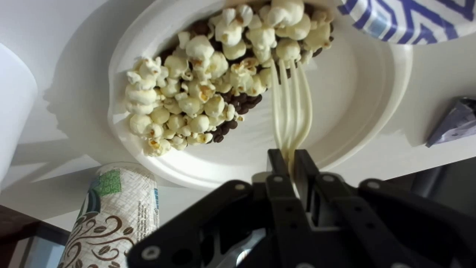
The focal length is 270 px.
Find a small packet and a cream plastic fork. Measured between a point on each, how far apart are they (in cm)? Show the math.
Small packet: at (455, 123), depth ≈ 25.9 cm
Cream plastic fork: at (293, 112), depth ≈ 16.9 cm
Offset in the image plane ≈ 17.1 cm
Depth offset = 25.9 - 16.9 = 9.0 cm
Total distance = sqrt(offset in the image plane^2 + depth offset^2) = sqrt(17.1^2 + 9.0^2) = 19.3 cm
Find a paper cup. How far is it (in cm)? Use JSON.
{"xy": [108, 223], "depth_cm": 21.5}
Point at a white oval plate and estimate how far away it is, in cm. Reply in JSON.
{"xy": [394, 82], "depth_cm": 19.5}
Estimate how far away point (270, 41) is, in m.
0.155
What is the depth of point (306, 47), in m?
0.170
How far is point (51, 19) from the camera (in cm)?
15.3
